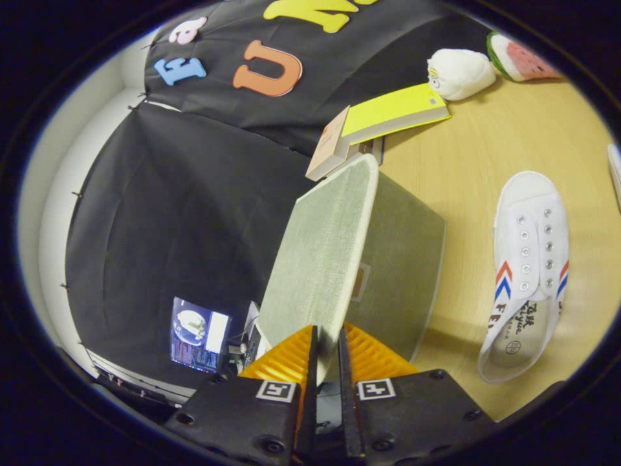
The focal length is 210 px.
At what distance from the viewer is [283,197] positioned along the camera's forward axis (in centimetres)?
108.8

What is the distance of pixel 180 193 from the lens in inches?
36.70

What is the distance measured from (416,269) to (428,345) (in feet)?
0.401

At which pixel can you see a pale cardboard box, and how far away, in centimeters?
(330, 145), 51.5 centimeters

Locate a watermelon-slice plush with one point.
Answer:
[519,58]

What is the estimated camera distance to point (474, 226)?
0.696 feet

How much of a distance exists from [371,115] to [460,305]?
0.485 m

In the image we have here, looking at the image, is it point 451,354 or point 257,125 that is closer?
point 451,354

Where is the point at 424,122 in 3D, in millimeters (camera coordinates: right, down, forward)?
(233, -274, 330)

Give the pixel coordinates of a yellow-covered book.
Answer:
(393, 113)

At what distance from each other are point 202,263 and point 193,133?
839 mm

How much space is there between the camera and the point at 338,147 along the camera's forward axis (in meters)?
0.473

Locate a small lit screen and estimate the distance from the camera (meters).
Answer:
(198,333), 0.828 meters

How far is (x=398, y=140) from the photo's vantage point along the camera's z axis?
0.474 meters

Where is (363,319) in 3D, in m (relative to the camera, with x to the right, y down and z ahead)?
(0.045, 0.087, 0.165)

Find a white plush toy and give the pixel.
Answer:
(460, 73)

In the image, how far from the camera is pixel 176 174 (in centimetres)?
91.8

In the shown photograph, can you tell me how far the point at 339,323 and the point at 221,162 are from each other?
1.111 meters

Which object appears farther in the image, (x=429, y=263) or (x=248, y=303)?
(x=248, y=303)

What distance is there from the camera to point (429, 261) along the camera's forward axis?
22.3 cm

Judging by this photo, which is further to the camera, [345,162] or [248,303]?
[248,303]

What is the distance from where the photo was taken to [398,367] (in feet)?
0.237

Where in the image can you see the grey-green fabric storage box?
(403, 272)
